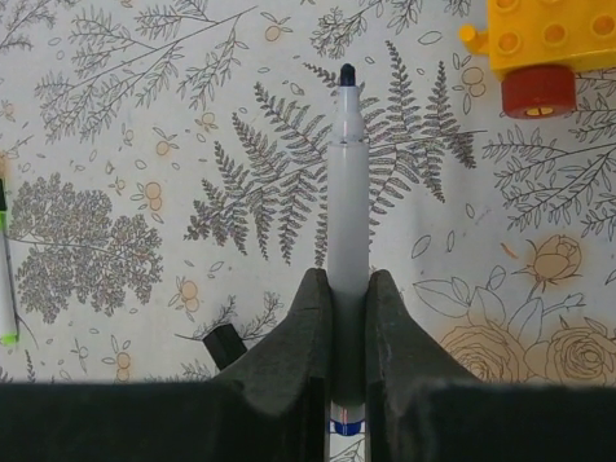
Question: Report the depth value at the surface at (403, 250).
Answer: about 24.5 centimetres

